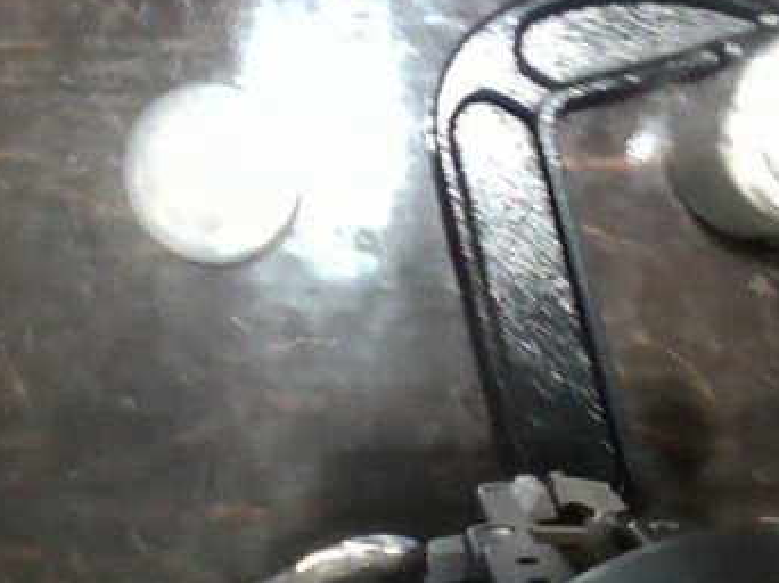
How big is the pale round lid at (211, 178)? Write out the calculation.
Physical size ≈ 6.7 cm
Edges: (211, 85), (211, 263)
Size in pixels = 263 - 85 = 178 px
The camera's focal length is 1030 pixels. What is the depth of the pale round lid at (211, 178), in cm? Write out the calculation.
Depth = focal length × physical size / size in pixels = 1030 × 6.7 / 178 = 38.8 cm
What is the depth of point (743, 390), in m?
0.392
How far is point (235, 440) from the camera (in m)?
0.388
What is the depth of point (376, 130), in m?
0.391
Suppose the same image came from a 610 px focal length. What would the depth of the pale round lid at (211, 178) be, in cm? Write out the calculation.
Depth = focal length × physical size / size in pixels = 610 × 6.7 / 178 = 23.0 cm
